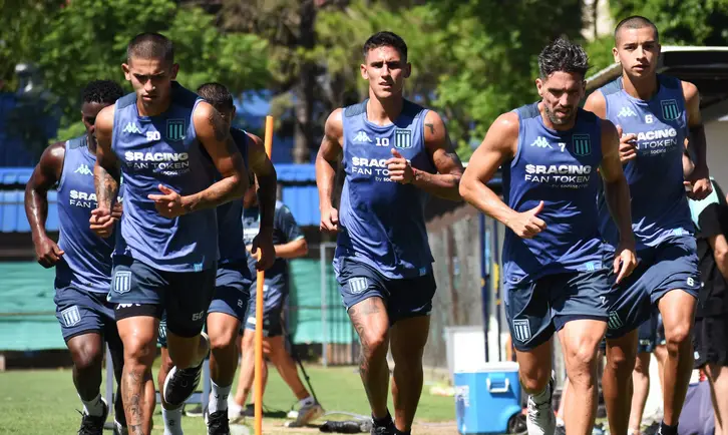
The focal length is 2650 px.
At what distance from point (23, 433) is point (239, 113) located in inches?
1511

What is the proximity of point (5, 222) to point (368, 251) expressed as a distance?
116 ft

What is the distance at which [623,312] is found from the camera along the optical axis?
1711 centimetres

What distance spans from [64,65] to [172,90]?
120 ft

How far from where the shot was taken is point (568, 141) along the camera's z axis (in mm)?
15383

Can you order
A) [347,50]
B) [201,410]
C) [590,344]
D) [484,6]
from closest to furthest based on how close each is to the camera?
1. [590,344]
2. [201,410]
3. [484,6]
4. [347,50]

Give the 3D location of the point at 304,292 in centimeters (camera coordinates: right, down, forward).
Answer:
(-115, 143, 5081)

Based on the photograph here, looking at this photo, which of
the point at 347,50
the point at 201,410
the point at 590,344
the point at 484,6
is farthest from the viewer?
the point at 347,50

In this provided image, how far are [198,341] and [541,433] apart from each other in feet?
8.06

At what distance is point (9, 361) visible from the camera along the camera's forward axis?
160ft

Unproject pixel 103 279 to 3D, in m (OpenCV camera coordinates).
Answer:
(-1.81, 0.43, 18.42)

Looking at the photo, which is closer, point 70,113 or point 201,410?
point 201,410

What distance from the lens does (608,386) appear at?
17.1 meters

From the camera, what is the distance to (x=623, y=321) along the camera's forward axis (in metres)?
17.1

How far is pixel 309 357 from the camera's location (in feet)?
168

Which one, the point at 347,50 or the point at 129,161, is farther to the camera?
the point at 347,50

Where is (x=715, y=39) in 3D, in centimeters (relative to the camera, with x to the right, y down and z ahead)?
(594, -301, 4475)

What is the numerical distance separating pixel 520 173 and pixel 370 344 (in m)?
1.67

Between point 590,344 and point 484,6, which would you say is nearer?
point 590,344

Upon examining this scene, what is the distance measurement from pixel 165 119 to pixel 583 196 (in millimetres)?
2493

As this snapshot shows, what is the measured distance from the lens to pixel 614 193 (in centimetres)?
1598

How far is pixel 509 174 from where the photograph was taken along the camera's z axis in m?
15.7

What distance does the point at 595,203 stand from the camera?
51.7 feet
